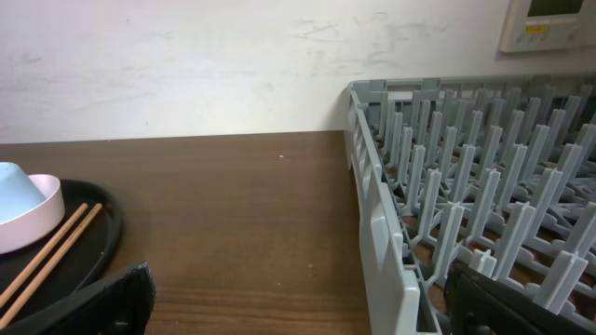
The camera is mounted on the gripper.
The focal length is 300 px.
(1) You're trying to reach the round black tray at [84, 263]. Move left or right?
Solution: left
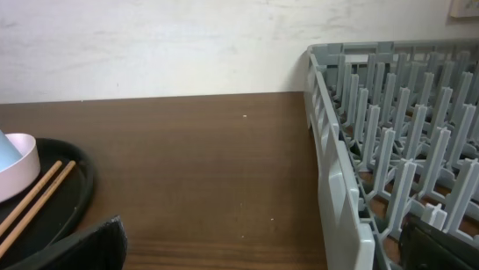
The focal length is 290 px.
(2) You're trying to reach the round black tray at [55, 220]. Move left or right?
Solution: left
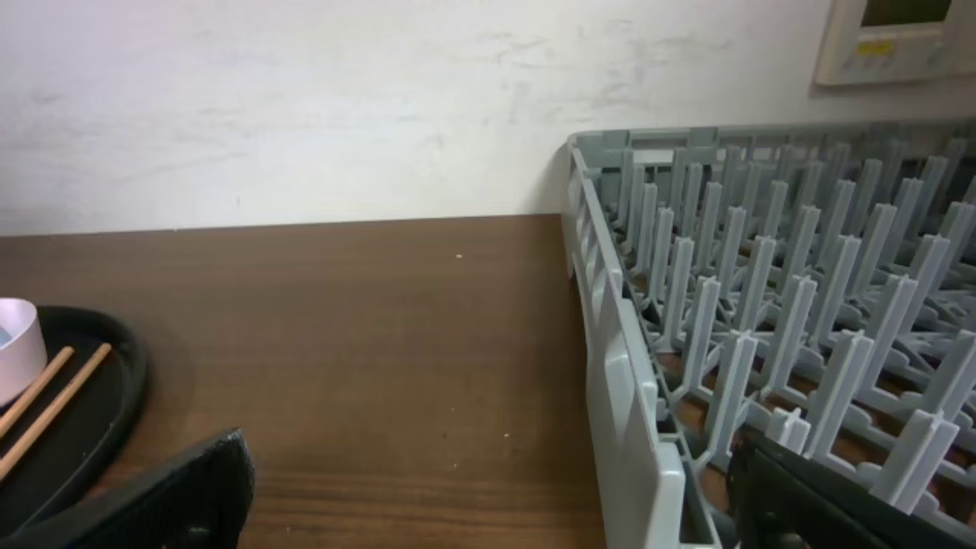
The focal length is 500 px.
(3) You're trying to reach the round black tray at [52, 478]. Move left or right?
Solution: left
